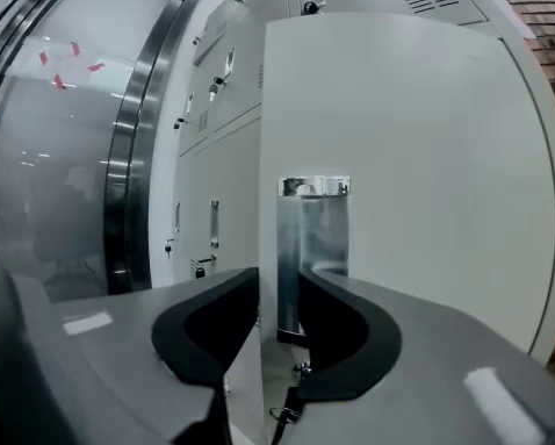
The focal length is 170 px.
> how far away is the spot at (x=247, y=102) from the camera in this shot
Tell me briefly.
The spot at (x=247, y=102) sits 0.299 m from the camera.
> Depth reading at the spot at (x=187, y=137)? Use a full sentence.
Relative to the camera, the spot at (x=187, y=137) sits at a depth of 0.529 m.
> Give me the depth of the spot at (x=192, y=222). Use a full sentence.
The camera's distance to the spot at (x=192, y=222) comes out to 0.477 m.
> Work out how far the spot at (x=174, y=243) is from the camera's viewpoint. Tell me briefly.
The spot at (x=174, y=243) sits 0.592 m from the camera.
> Is the gap between the camera and the spot at (x=155, y=62) smaller than 0.31 m? (Y/N)
N.
> Between the spot at (x=187, y=40) and the spot at (x=247, y=102), what's the distance? Use a full sentence.
The straight-line distance between the spot at (x=187, y=40) and the spot at (x=247, y=102) is 0.773 m.
